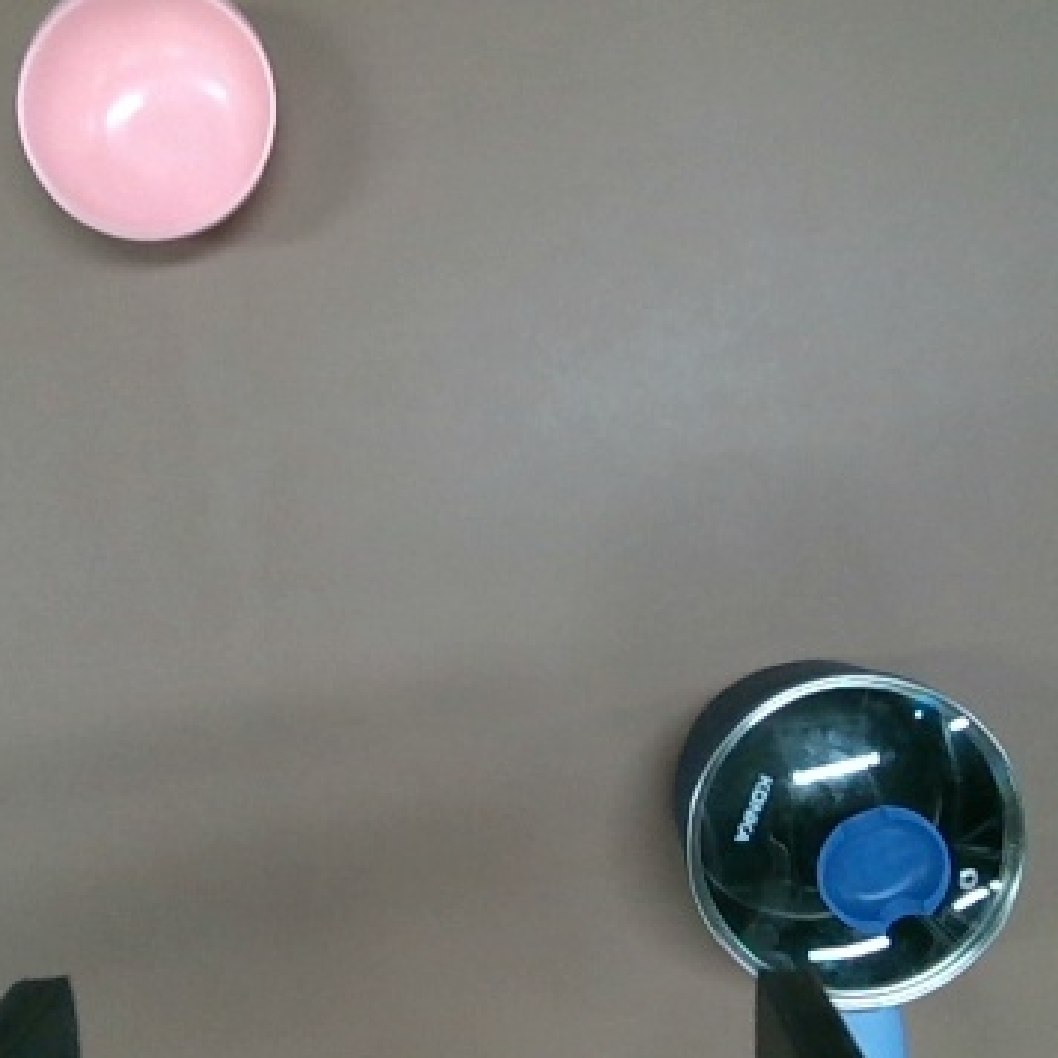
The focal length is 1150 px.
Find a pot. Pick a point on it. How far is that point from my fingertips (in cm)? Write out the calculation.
Where the fingertips would meet: at (419, 994), depth ~ 16.4 cm
Pot: at (857, 839), depth ~ 59.8 cm
Ahead = object depth - fingertip depth = 59.8 - 16.4 = 43.4 cm
Right of the fingertips ~ 20.0 cm
Down from the fingertips ~ 7.8 cm
Straight-line distance = sqrt(ahead**2 + right**2 + down**2) = sqrt(43.4**2 + 20.0**2 + 7.8**2) = 48.4 cm
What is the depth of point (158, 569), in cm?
66.3
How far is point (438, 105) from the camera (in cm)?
64.3
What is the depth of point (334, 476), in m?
0.655
